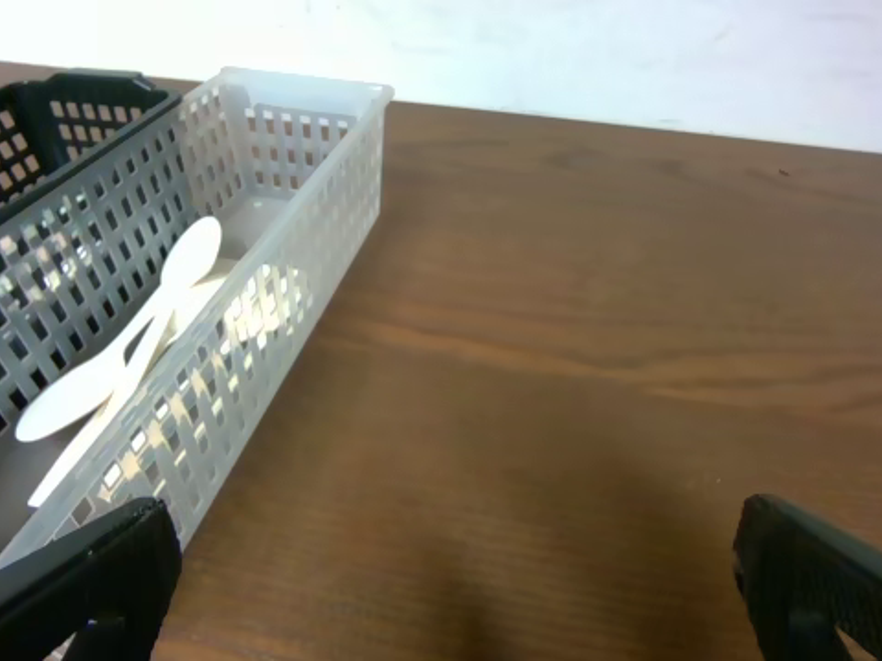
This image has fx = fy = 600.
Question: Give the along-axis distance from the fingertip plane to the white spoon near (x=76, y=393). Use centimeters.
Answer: 17.1

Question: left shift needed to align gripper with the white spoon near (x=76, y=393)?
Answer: yep

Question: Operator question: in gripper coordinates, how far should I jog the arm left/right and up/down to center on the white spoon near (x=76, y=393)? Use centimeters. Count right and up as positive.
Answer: -17.7, -7.5

